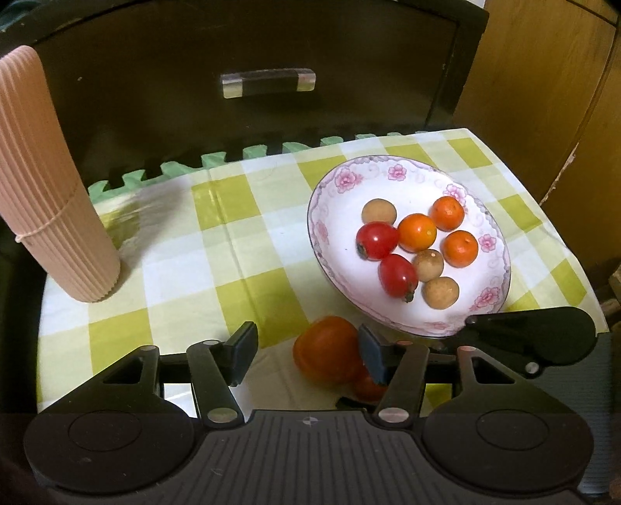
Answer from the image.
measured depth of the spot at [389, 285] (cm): 20.5
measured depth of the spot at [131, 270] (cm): 20.7
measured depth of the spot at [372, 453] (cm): 4.8
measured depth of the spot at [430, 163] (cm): 32.2
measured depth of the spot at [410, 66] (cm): 27.2
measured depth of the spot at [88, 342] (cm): 16.7
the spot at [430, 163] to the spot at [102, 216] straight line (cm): 37.2
